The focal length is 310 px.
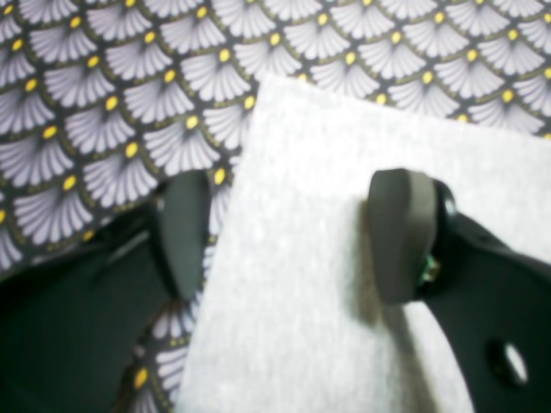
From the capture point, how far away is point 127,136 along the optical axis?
140 mm

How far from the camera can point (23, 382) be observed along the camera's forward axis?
0.05 meters

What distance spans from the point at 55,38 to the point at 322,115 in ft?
0.45

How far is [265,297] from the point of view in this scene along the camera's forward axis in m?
0.12

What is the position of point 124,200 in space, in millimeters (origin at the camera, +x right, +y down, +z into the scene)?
(-61, -2, 130)

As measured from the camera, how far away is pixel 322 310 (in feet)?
0.38

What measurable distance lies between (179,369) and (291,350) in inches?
1.58

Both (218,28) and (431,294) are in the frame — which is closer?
(431,294)

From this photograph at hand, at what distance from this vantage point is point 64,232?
127mm

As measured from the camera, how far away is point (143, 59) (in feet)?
0.50

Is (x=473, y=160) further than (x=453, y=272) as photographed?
Yes

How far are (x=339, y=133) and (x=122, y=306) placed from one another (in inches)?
4.26

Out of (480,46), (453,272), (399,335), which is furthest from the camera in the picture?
(480,46)

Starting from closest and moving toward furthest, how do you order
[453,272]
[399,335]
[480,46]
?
[453,272] → [399,335] → [480,46]

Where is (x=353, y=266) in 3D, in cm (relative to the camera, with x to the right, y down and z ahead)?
(3.1, 2.4, 12.1)

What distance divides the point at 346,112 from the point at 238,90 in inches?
2.02

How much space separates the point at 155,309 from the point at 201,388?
0.04 m

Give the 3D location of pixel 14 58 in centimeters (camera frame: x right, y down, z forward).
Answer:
(-12.4, -7.0, 15.4)

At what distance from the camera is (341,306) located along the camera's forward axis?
0.12 m

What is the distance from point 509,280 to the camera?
0.06 metres

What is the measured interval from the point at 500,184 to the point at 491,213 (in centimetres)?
1.5

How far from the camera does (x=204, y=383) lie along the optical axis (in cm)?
11.0

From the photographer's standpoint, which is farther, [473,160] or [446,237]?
[473,160]
